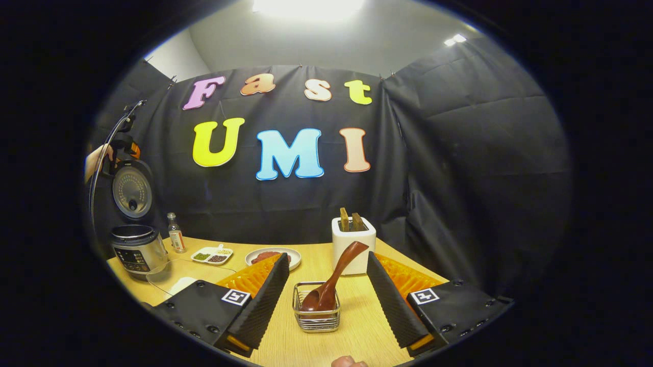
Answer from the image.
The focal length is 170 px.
**For this image, determine the depth of pixel (362, 303). [m]**
about 0.29 meters

**Estimate the true distance between pixel (457, 180) and pixel (362, 303). [m]**
about 0.78 meters

**How far away does pixel (426, 194) sit from the point where this was shot (m)?**
about 0.86 meters

**Find the distance between pixel (310, 162) and pixel (380, 161). [m]**
about 0.43 meters

**Camera distance of pixel (380, 161) (m)?**
about 0.95 meters

**What's the camera's distance to pixel (309, 214) (m)?**
about 0.83 meters

**How far into the scene is pixel (457, 180), counting from the camera (m)?**
about 0.66 meters

